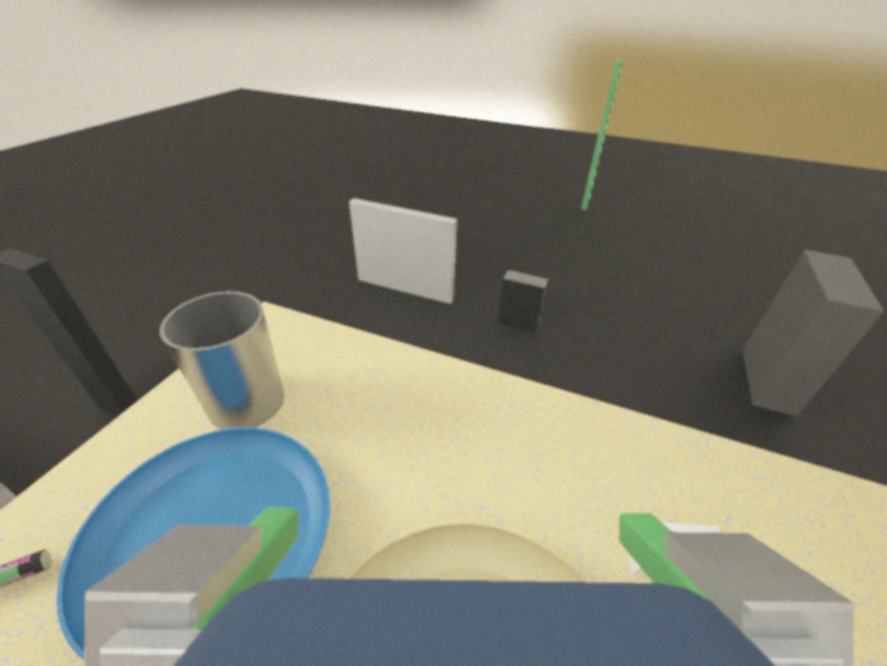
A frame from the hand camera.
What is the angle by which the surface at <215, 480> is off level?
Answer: roughly 0°
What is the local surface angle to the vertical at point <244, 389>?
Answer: roughly 2°
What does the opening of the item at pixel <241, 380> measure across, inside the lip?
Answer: roughly 73 mm
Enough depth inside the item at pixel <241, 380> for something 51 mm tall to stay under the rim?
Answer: yes
